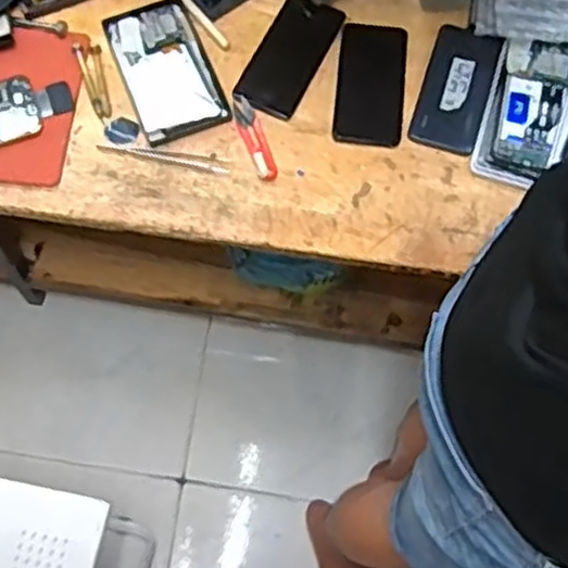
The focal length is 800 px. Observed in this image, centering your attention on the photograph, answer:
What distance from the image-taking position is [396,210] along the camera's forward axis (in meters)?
0.845

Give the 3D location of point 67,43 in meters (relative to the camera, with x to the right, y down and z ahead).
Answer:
(-0.242, -0.269, 0.881)

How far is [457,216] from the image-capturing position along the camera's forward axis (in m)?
0.846

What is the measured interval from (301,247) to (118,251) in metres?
0.623

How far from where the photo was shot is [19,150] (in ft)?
2.757

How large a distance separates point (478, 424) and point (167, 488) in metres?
0.907

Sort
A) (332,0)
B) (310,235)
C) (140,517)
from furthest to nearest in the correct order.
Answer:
(140,517), (332,0), (310,235)

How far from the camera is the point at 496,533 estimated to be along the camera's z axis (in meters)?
0.614

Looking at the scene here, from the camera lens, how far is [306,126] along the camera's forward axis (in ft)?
2.861

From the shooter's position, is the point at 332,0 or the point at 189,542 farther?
the point at 189,542

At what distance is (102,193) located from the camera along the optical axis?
834 millimetres

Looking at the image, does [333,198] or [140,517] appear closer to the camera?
[333,198]

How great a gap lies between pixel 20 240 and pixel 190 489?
0.524 metres

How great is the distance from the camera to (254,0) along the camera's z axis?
915mm

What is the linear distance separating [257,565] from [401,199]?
772mm

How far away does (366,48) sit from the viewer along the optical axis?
90.2 centimetres

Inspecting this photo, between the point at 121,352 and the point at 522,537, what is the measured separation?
1006 mm

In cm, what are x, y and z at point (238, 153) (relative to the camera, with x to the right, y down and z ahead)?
(-4.9, -14.0, 85.5)

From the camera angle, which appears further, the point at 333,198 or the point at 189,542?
the point at 189,542

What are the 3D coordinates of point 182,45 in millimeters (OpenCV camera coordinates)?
(-114, -269, 891)

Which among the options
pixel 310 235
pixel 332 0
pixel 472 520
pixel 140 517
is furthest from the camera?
pixel 140 517

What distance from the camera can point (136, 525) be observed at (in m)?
1.340

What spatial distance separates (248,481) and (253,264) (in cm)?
44.2
